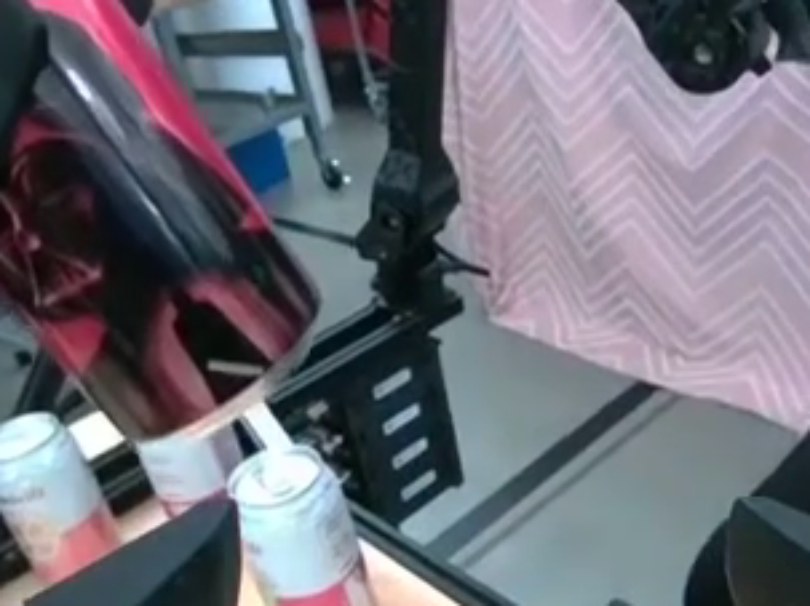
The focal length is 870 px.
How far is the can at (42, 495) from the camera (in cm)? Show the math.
True size ≈ 7.0 cm
Edge pixels: (2, 519), (90, 467)
Apparent size = √((90 - 2)² + (519 - 467)²) = 102 px
Distance from the camera = focal length · true size / apparent size = 870 · 7.0 / 102 = 59.7 cm
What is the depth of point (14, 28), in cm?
18.1
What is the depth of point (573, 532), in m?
1.779
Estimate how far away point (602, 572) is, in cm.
166.1
